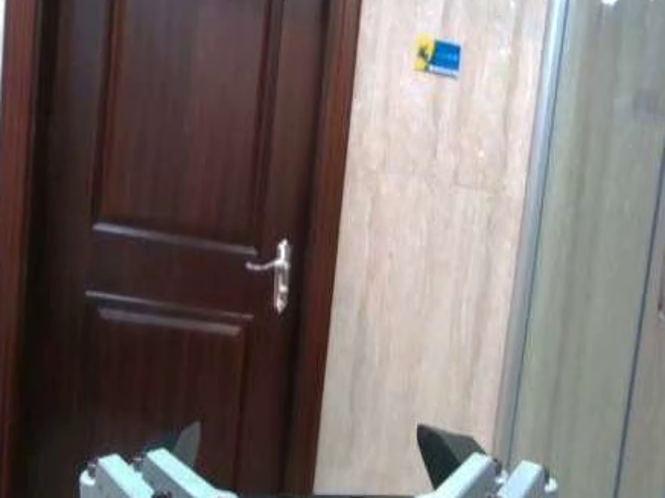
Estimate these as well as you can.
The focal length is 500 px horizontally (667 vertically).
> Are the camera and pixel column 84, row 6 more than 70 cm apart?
yes
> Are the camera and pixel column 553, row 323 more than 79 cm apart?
yes
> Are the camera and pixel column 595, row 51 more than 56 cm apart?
yes
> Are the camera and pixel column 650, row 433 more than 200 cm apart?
no
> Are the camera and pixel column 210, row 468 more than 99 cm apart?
yes
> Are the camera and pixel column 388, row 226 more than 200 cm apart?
no
